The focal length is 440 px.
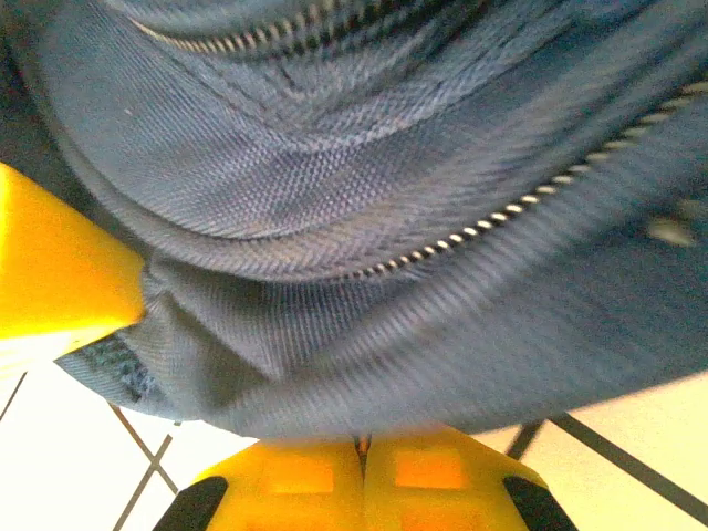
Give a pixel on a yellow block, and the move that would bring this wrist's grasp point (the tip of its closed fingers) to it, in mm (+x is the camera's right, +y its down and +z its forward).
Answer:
[55,278], offset (-61, -33, -8)

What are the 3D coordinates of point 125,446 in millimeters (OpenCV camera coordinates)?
(-92, 71, 174)

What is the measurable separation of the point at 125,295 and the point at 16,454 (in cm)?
17.1

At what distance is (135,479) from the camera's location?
0.552ft

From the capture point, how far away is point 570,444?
0.106 metres

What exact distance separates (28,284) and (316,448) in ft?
0.200

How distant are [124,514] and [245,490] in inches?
5.68

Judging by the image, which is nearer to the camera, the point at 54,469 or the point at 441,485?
the point at 441,485

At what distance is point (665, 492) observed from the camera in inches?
3.77

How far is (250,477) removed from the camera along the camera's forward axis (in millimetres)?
64

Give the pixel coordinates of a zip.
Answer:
(520, 211)

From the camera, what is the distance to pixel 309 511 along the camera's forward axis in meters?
0.057

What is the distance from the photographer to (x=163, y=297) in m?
0.099

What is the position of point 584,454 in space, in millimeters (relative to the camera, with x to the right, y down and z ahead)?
(55, 44, 104)

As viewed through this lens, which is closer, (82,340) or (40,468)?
(82,340)

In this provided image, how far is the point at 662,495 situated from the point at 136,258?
134 millimetres

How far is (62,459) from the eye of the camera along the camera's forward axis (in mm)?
191

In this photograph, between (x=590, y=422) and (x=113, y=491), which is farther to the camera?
(x=113, y=491)

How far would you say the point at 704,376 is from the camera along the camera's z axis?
0.096 m
